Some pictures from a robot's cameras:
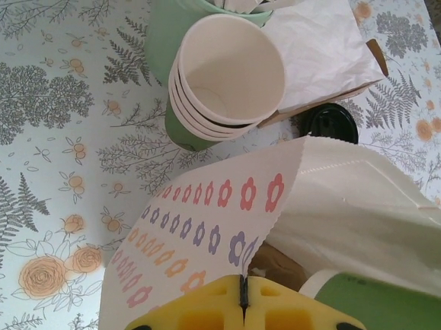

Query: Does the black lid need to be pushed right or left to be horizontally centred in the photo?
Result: left
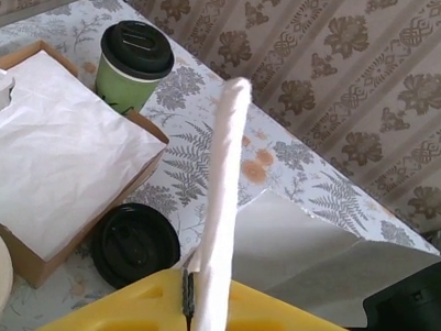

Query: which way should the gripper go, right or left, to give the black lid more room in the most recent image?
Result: right
